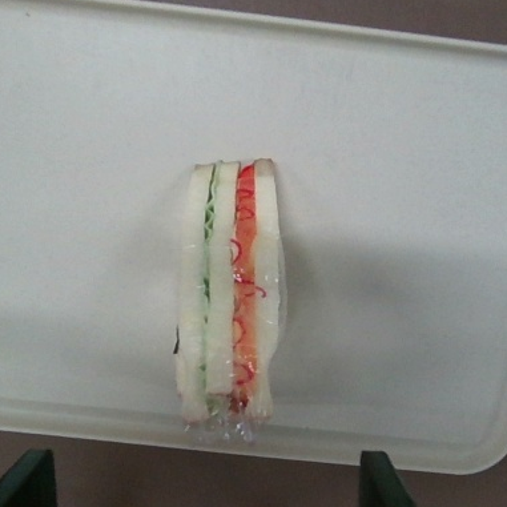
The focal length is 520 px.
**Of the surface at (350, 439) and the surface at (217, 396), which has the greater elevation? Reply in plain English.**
The one that's higher is the surface at (217, 396).

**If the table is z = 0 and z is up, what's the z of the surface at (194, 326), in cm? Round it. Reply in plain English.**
The surface at (194, 326) is 6 centimetres above the table.

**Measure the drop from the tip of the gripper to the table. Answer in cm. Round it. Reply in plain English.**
The fingertips are 17 centimetres off the table.

